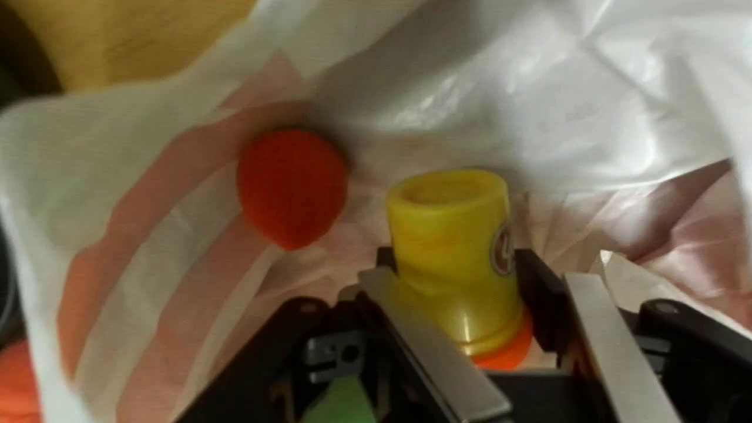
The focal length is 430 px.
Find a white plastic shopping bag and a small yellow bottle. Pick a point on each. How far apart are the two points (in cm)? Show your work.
White plastic shopping bag: at (558, 106), depth ≈ 16.6 cm
Small yellow bottle: at (449, 235), depth ≈ 12.5 cm
Difference in the image plane ≈ 6.8 cm
Depth difference = 16.6 - 12.5 = 4.1 cm
Straight-line distance = √(difference in the image plane² + depth difference²) = √(6.8² + 4.1²) = 7.9 cm
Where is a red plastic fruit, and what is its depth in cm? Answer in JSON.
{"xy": [292, 188], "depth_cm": 16.5}
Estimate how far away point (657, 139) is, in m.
0.165
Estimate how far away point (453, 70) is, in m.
0.164
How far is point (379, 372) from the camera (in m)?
0.108
